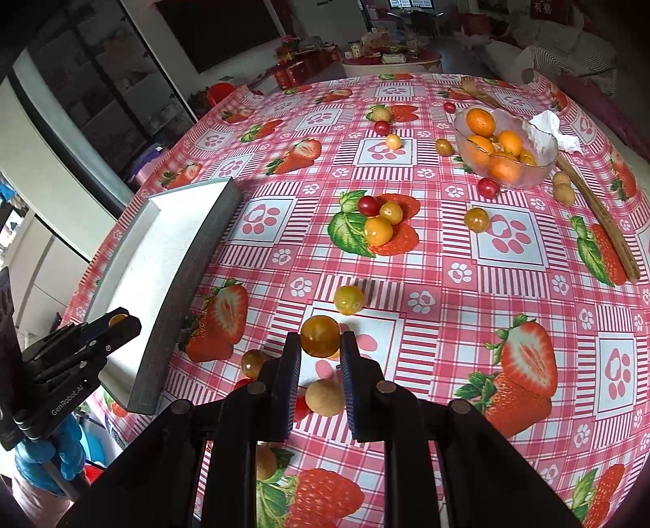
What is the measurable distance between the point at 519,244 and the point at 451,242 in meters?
0.067

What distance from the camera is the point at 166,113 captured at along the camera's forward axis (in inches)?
54.17

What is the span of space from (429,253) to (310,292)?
0.102 m

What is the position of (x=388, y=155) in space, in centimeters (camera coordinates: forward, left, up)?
(26.6, -8.5, 14.6)

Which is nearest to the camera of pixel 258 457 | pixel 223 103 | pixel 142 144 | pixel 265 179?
pixel 258 457

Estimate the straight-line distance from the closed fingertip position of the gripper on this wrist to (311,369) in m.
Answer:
0.051

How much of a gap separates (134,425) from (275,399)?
247 millimetres

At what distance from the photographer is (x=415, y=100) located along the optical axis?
0.337 m

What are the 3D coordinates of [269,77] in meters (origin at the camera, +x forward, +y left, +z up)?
(2.183, 0.569, 2.334)

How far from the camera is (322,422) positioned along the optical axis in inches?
5.84

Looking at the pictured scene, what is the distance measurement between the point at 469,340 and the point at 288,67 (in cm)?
336.4

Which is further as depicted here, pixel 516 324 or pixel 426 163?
pixel 426 163

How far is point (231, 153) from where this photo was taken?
0.408m

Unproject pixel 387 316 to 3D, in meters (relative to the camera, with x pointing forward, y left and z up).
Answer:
(0.174, -0.050, -0.028)

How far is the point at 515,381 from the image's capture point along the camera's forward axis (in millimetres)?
117

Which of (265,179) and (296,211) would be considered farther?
(265,179)

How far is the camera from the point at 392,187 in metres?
0.238

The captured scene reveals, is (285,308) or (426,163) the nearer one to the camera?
(285,308)

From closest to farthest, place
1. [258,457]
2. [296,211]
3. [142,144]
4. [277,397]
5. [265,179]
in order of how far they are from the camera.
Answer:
1. [277,397]
2. [258,457]
3. [296,211]
4. [265,179]
5. [142,144]

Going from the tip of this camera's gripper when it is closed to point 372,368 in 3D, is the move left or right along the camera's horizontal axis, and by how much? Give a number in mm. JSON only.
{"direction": "right", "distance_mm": 19}

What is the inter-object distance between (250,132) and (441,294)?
18.69 inches

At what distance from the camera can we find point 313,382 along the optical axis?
0.490ft

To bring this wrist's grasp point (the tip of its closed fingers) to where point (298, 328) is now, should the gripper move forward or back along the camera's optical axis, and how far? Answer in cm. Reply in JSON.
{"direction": "forward", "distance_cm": 6.1}

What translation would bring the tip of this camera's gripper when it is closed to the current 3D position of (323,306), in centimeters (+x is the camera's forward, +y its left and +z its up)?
(6.5, -0.3, 1.4)

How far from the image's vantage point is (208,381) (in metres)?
0.188

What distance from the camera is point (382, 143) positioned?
0.928ft

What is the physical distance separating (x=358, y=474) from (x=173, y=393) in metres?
0.178
